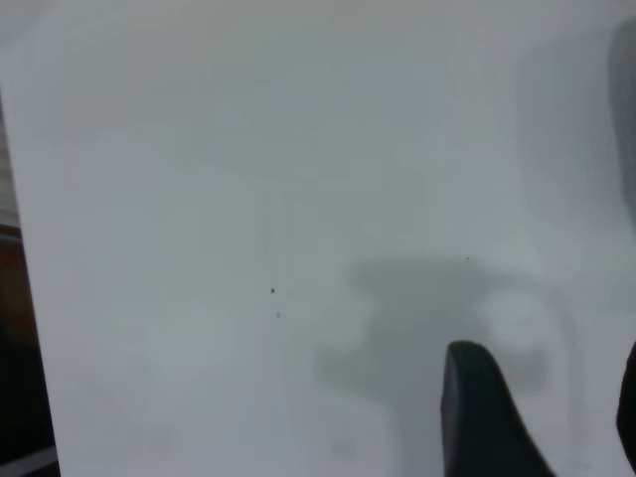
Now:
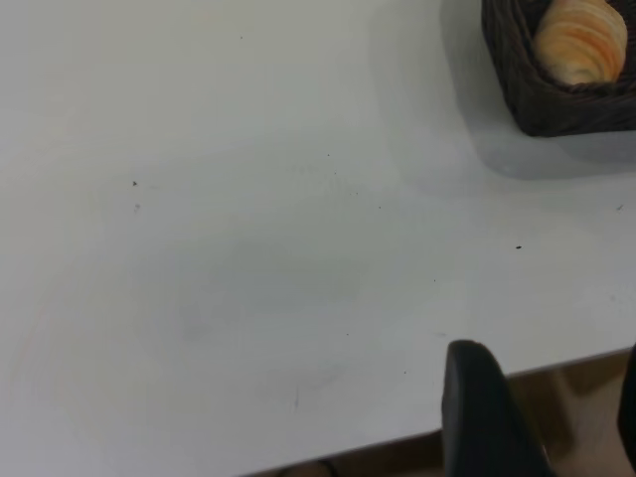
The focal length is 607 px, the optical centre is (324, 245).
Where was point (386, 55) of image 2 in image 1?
[533, 128]
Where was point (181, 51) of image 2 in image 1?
[302, 133]
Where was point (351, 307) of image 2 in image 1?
hidden
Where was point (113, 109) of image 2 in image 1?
[242, 209]
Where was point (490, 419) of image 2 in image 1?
on the gripper
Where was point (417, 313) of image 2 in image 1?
[560, 446]
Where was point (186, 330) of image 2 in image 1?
[333, 447]
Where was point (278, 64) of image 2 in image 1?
[407, 146]
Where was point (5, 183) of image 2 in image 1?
[155, 292]
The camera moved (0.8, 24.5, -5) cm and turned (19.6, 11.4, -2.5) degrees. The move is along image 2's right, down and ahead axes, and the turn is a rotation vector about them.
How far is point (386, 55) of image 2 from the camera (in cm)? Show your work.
In image 1: (533, 128)
Lens distortion: small
Corrected for the turn = (533, 128) rotated by (-19.6, -11.4, 2.5) degrees = (404, 345)
Shift in y = 345 - 55 = 290 px
Pixels from centre = 345 - 245 = 100 px
Depth = (focal length * move down - pixels from centre * move ahead) / shift = (607 * 24.5 - 100 * (-5)) / 290 = (14871.5 - (-500)) / 290 = 15371.5 / 290 = 53.0 cm
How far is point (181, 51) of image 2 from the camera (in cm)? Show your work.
In image 1: (302, 133)
Lens distortion: small
Corrected for the turn = (302, 133) rotated by (-19.6, -11.4, 2.5) degrees = (178, 340)
Shift in y = 340 - 51 = 289 px
Pixels from centre = 340 - 245 = 95 px
Depth = (focal length * move down - pixels from centre * move ahead) / shift = (607 * 24.5 - 95 * (-5)) / 289 = (14871.5 - (-475)) / 289 = 15346.5 / 289 = 53.1 cm
